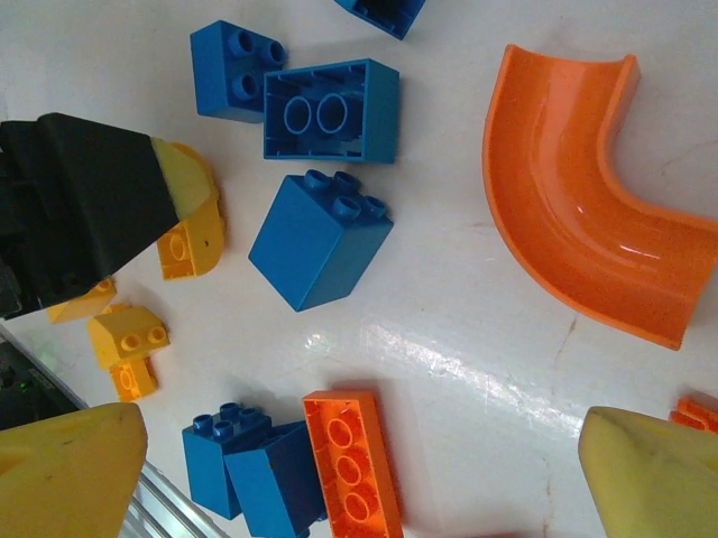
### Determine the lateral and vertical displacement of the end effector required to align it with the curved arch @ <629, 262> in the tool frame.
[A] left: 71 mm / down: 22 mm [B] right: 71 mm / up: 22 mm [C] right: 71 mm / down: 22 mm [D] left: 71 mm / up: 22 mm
B

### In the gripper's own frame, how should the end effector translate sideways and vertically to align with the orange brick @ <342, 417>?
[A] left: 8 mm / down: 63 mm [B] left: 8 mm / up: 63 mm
A

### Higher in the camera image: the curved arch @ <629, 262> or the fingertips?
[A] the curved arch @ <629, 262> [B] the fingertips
A

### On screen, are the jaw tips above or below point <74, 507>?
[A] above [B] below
A

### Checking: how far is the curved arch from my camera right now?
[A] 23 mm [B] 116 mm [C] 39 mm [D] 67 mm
B

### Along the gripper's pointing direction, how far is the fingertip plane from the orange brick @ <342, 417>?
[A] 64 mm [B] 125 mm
A

